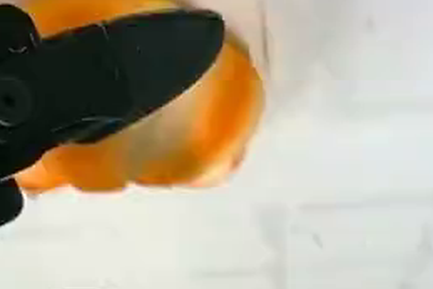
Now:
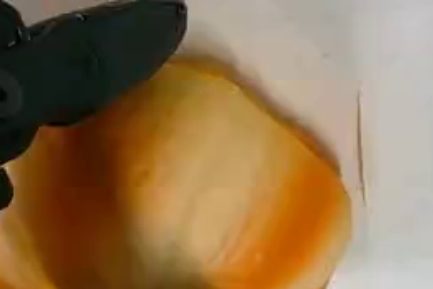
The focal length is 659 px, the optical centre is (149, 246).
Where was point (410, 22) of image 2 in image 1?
out of view
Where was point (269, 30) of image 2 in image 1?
out of view
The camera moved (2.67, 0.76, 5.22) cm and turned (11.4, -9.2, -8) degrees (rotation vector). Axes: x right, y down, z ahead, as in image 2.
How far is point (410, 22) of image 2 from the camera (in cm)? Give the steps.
Match in image 1: out of view, so can't triangulate
Depth by eye: about 13.0 cm
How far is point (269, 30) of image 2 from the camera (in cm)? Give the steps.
Match in image 1: out of view, so can't triangulate
Depth by eye: about 13.9 cm
